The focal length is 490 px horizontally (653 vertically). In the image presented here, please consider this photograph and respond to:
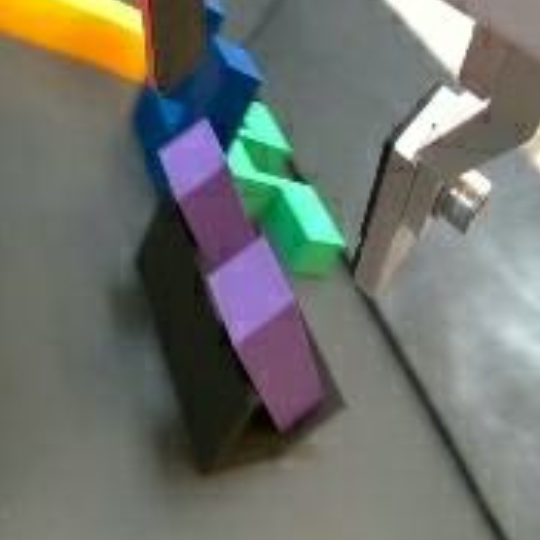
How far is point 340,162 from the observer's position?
1.716ft

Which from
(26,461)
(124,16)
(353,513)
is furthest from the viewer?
(124,16)

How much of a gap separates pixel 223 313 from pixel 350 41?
45.7 centimetres

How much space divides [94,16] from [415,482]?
37.4cm

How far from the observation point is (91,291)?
0.273 m

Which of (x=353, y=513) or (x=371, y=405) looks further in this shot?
(x=371, y=405)

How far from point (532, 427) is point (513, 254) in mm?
119

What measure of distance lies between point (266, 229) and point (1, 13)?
0.829 feet

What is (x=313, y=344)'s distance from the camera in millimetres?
305

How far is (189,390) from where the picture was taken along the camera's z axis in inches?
10.22

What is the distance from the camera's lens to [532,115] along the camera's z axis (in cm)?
9.0

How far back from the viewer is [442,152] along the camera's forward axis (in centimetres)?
10.3

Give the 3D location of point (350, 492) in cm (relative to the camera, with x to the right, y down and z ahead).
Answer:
(4.9, 10.3, 30.6)

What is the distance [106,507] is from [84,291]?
0.320 feet

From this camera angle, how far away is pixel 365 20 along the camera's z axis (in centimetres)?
60.1

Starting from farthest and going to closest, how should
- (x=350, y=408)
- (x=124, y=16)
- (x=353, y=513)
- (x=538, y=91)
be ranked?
(x=124, y=16) > (x=350, y=408) > (x=353, y=513) > (x=538, y=91)

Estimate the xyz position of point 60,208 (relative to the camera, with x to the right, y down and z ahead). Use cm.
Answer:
(-13.2, -2.9, 29.5)

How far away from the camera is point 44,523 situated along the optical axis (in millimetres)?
191

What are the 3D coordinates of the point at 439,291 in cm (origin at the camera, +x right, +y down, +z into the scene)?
(15.2, 1.4, 44.8)

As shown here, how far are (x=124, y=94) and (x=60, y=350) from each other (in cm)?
23.7

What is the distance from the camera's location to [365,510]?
30.5cm

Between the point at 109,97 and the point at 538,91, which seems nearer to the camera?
the point at 538,91

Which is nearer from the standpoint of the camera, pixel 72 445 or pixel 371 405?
pixel 72 445
